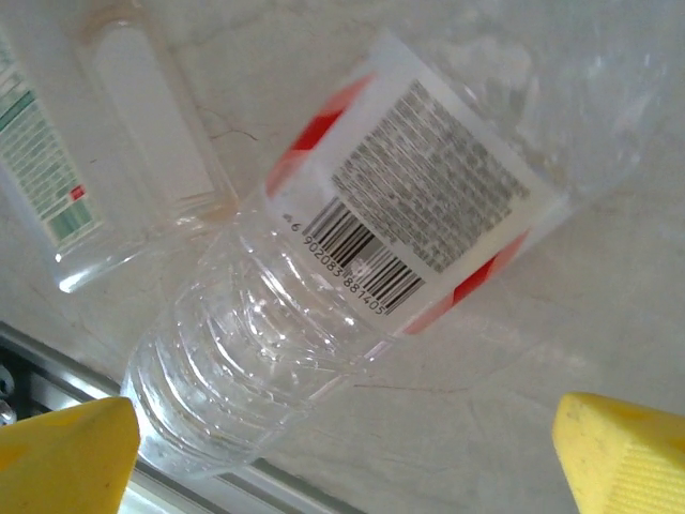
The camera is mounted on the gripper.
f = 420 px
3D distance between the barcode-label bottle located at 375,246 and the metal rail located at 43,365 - 10 in
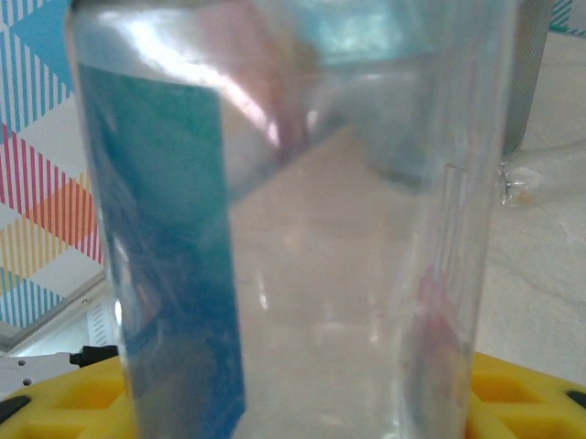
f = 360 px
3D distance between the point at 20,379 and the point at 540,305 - 18 in
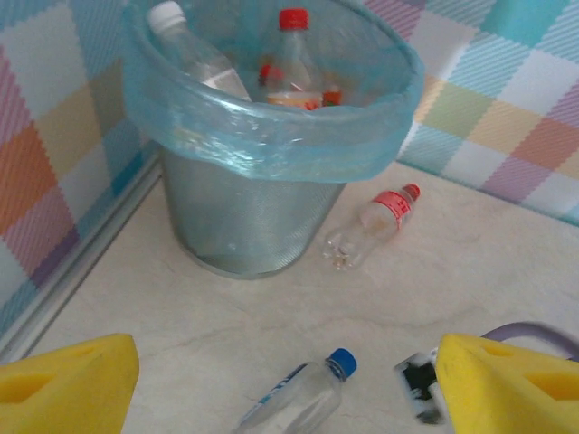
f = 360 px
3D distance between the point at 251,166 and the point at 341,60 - 9 in
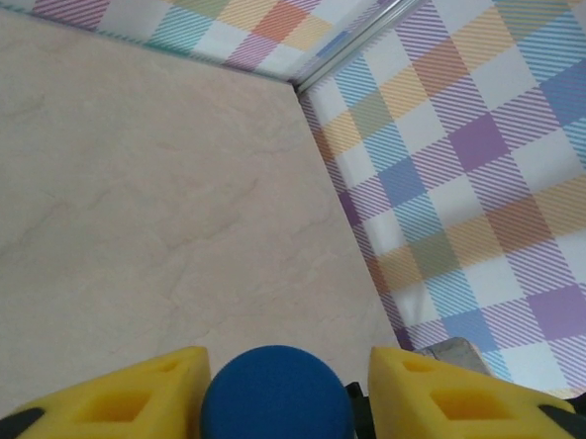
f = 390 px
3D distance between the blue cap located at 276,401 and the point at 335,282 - 27 in
